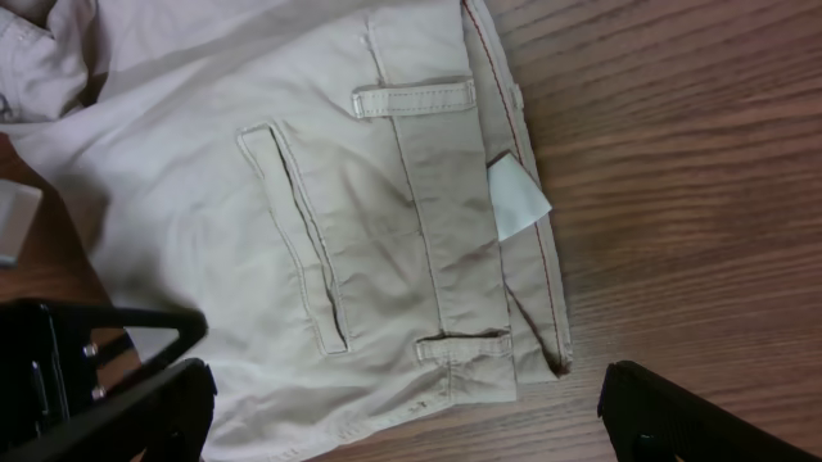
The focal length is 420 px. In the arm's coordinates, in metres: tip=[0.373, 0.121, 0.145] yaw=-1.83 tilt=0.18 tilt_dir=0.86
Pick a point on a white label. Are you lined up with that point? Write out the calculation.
White label: at (519, 194)
Where the gripper would land: (451, 204)
Offset right in the image ≈ 0.035 m
Offset up in the image ≈ 0.007 m
Image right, in the arm's axes = (cos(yaw), sin(yaw)) = (cos(-1.83), sin(-1.83)) = (-0.256, -0.967)
Image up, in the arm's axes = (-sin(yaw), cos(yaw)) = (0.967, -0.256)
Move = offset right × image right + offset up × image up = 0.035 × (-0.256, -0.967) + 0.007 × (0.967, -0.256) = (-0.002, -0.036) m
New position = tip + move = (0.373, 0.121) + (-0.002, -0.036) = (0.371, 0.085) m
Distance to move = √((-0.002)² + (-0.036)²) = 0.036 m
Lined up (within 0.02 m)? 0.036 ≥ 0.02, so no
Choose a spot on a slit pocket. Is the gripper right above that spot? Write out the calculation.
Slit pocket: at (302, 262)
Where the gripper would land: (451, 204)
Offset right in the image ≈ -0.088 m
Offset up in the image ≈ -0.040 m
Image right, in the arm's axes = (cos(yaw), sin(yaw)) = (cos(-1.83), sin(-1.83)) = (-0.256, -0.967)
Image up, in the arm's axes = (-sin(yaw), cos(yaw)) = (0.967, -0.256)
Move = offset right × image right + offset up × image up = -0.088 × (-0.256, -0.967) + (-0.040) × (0.967, -0.256) = (-0.016, 0.095) m
New position = tip + move = (0.373, 0.121) + (-0.016, 0.095) = (0.357, 0.216) m
Distance to move = √((-0.016)² + 0.095²) = 0.096 m
Lined up (within 0.02 m)? 0.096 ≥ 0.02, so no
